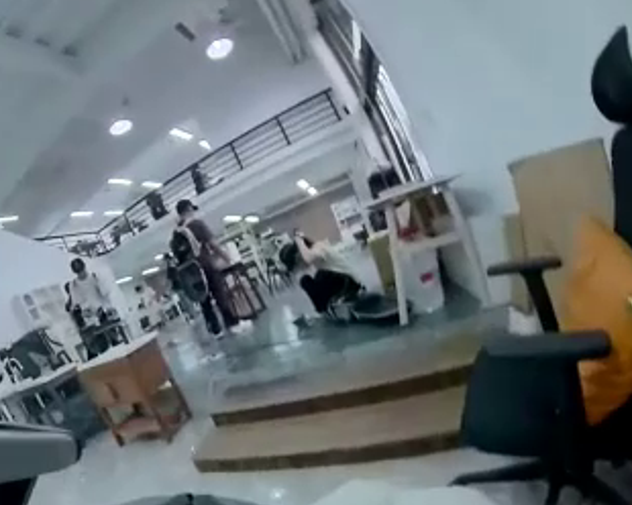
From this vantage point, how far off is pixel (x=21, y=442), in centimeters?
Looks like 9.7 centimeters.
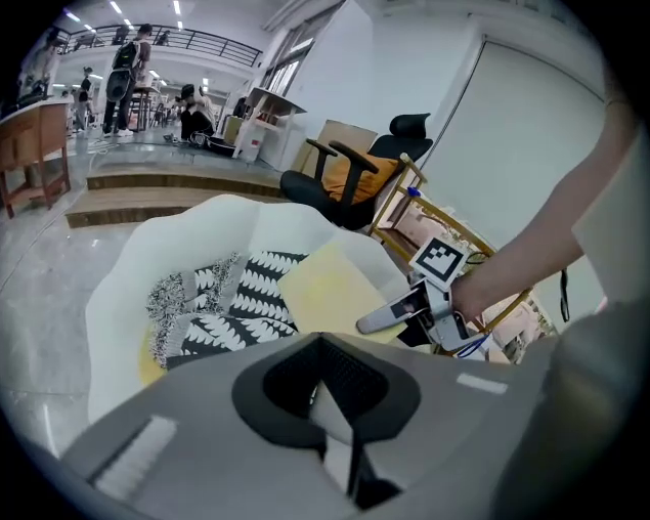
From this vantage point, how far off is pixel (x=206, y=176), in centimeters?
Looks like 92.7 centimeters.
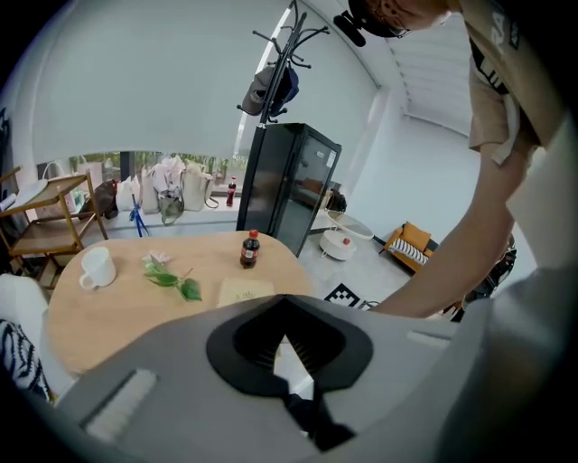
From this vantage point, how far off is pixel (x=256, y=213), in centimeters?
Looks like 95.8 centimeters.
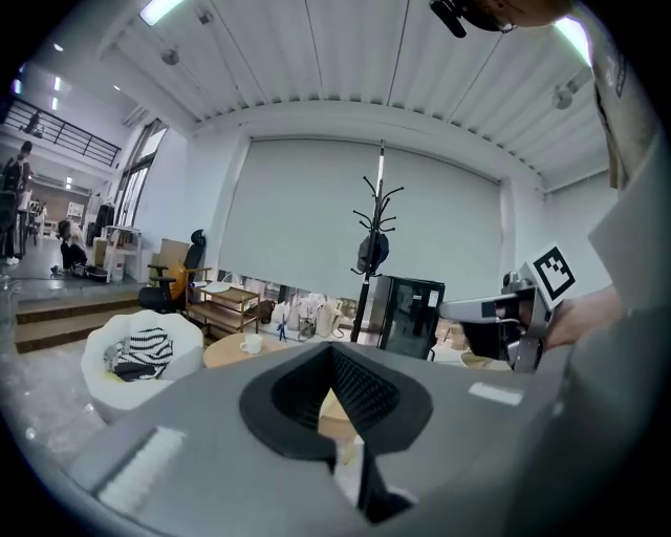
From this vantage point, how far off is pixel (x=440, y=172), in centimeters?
Looks like 152.7 centimeters.
